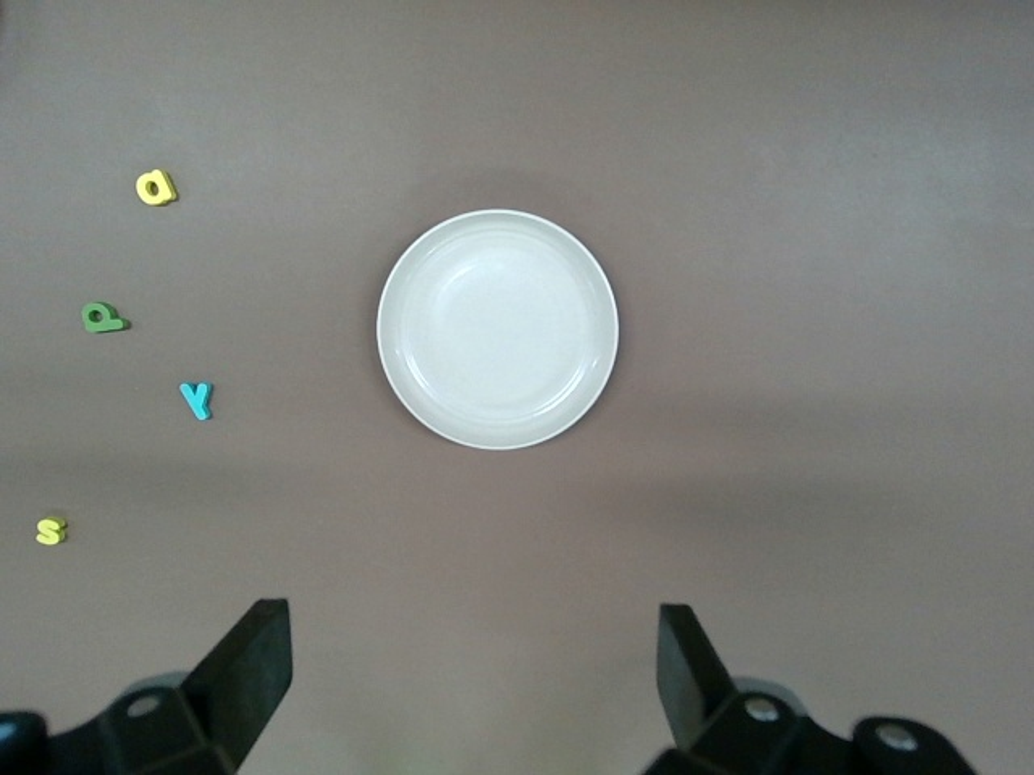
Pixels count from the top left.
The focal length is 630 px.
Check whether the width of the beige plate at pixel <498, 328> is under 4.2 inches. Answer: Nope.
What's the camera's distance to the beige plate at pixel <498, 328> (inches)? No need to be exact. Just the number. Answer: 21
